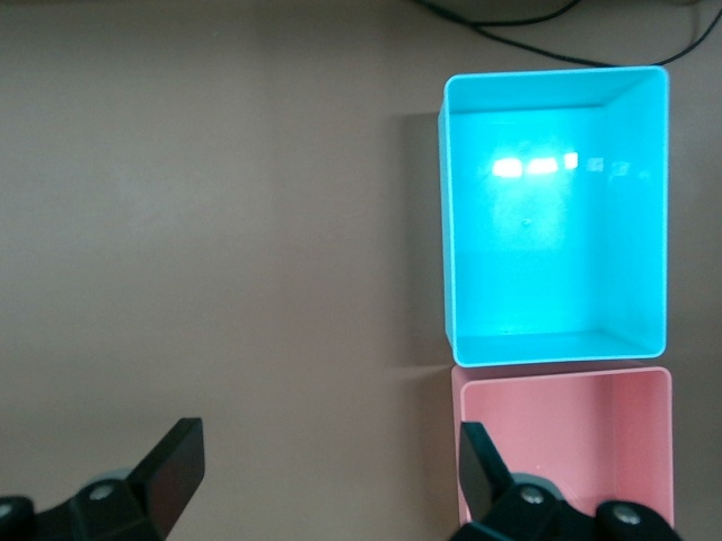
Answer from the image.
(1) Which of the two, the surface at (x=134, y=497) or the blue bin at (x=552, y=247), is further from the camera?
Solution: the blue bin at (x=552, y=247)
(2) quick q: the pink bin at (x=563, y=441) under 1m from the cam? Write 1 for yes and 0 for no.
Solution: 1
(3) Tell me the distance from the viewpoint to the surface at (x=363, y=272).
Solution: around 0.584m
(4) Q: distance between the blue bin at (x=552, y=247) and the pink bin at (x=563, y=441)?
Solution: around 0.267m
(5) distance from camera to the surface at (x=70, y=151)?
Solution: around 0.575m
(6) What's the distance to the surface at (x=677, y=321) from the camera position?
Solution: around 0.586m
(7) distance camera the surface at (x=149, y=409)
Solution: around 0.597m
(8) Let me know the depth of the surface at (x=150, y=37).
Solution: around 0.564m
